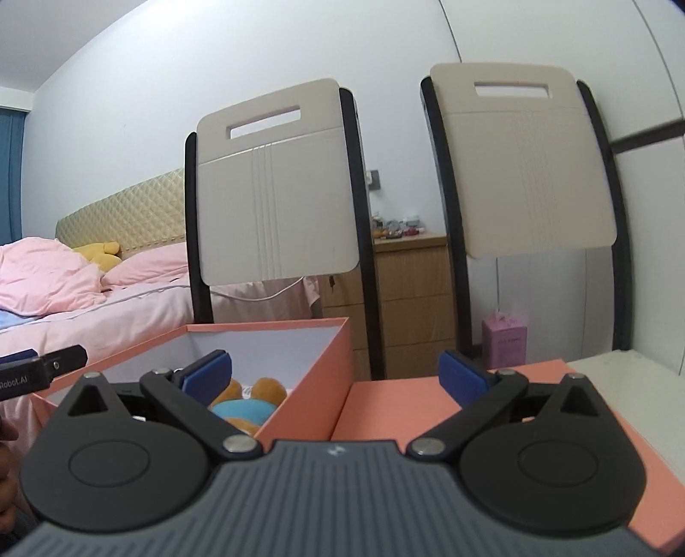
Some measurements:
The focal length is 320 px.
farther from camera (the spot at pixel (570, 193) vs the spot at pixel (100, 368)) ... the spot at pixel (570, 193)
farther from camera (the spot at pixel (333, 420) vs the spot at pixel (472, 225)) ... the spot at pixel (472, 225)
farther from camera (the spot at pixel (496, 112) vs the spot at pixel (107, 125)) ... the spot at pixel (107, 125)
the spot at pixel (433, 96) distance to camera ... 43 centimeters
the spot at pixel (496, 112) / the spot at pixel (570, 193) distance ... 17 centimeters
true distance the spot at pixel (433, 96) to the spot at pixel (333, 420) ... 48 centimeters
